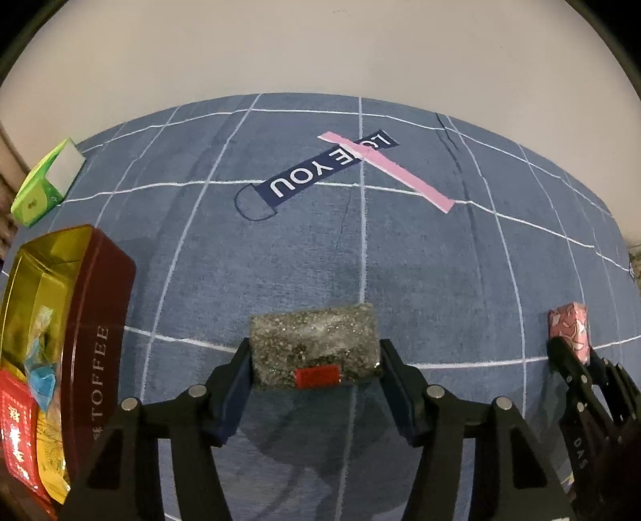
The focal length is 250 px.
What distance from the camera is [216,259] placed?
0.15 m

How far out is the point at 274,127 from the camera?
21.5 cm

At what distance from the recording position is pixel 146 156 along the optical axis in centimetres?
20.8

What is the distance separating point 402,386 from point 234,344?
0.305 ft

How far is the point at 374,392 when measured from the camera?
119 mm

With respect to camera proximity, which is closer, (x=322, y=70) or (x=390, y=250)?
(x=390, y=250)

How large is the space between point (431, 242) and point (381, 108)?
19.6 centimetres

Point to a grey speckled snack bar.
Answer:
(315, 349)

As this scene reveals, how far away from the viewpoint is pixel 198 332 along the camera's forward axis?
13.2 cm

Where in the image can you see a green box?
(40, 188)

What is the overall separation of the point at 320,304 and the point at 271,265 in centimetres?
3.9

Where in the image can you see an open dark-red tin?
(100,321)

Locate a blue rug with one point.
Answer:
(421,260)

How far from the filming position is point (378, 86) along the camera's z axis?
233 millimetres

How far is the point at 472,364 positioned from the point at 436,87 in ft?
1.02

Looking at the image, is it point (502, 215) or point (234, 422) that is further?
point (502, 215)

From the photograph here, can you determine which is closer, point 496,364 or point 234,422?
point 234,422

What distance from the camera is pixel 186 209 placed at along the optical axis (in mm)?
170

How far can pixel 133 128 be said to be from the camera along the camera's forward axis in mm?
248

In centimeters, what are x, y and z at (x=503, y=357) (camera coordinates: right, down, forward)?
(12.5, 5.4, 12.3)

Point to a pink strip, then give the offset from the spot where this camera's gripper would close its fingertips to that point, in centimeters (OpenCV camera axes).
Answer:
(393, 170), offset (6.5, -12.4, 5.7)

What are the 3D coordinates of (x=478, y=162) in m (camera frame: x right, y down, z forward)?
(0.175, -0.123, 0.203)
